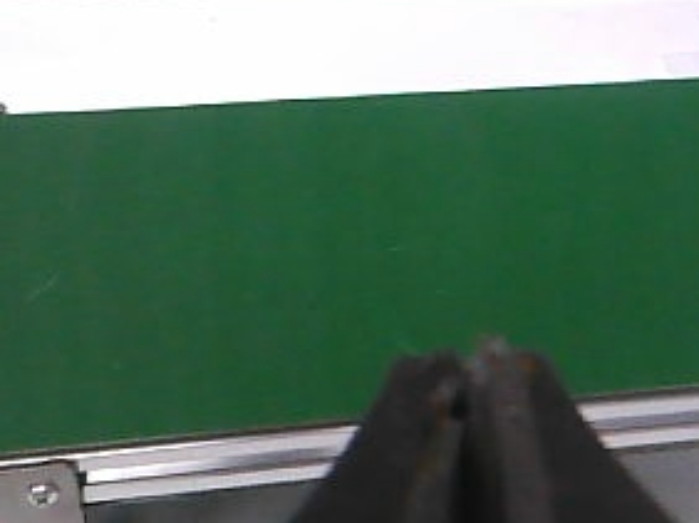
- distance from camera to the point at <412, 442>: 0.100 m
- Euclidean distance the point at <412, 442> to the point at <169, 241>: 0.291 m
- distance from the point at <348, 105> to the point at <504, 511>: 0.354 m
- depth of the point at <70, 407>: 0.336 m
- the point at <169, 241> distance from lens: 0.385 m
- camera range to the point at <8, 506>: 0.330 m
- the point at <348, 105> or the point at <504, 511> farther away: the point at <348, 105>
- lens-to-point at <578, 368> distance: 0.344 m
